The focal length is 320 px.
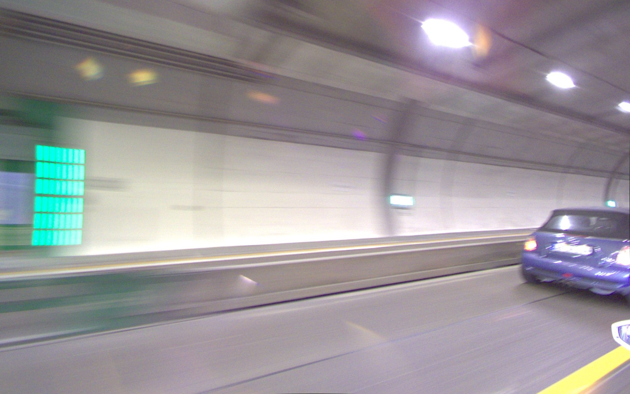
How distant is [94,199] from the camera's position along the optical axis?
24.7 ft

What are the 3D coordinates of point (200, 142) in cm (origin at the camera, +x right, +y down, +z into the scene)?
(-309, -146, 859)

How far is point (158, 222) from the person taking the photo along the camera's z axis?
8168mm

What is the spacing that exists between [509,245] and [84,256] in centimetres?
838

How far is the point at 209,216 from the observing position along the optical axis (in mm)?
8916

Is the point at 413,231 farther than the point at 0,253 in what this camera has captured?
Yes

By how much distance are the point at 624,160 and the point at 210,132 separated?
27105mm

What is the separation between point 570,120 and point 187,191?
1570 centimetres

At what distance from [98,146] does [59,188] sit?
1.19m

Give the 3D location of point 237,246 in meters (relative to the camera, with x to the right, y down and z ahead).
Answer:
(-2.19, 1.24, 8.85)

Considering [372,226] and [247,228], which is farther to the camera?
[372,226]

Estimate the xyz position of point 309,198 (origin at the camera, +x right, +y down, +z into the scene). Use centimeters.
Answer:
(-25, -3, 1046)

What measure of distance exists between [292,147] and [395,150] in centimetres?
416

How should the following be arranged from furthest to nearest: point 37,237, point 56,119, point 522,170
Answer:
point 522,170 → point 37,237 → point 56,119

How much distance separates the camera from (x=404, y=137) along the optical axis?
1190cm

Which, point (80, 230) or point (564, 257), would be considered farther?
point (80, 230)

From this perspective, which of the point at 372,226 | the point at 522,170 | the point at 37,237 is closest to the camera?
the point at 37,237

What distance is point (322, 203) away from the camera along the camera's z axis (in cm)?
1072

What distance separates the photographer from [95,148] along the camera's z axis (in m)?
7.50

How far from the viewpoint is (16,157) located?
25.2 ft

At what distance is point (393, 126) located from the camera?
11.4m

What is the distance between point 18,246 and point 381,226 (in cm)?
1037

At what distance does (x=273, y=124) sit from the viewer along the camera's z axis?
30.7 ft
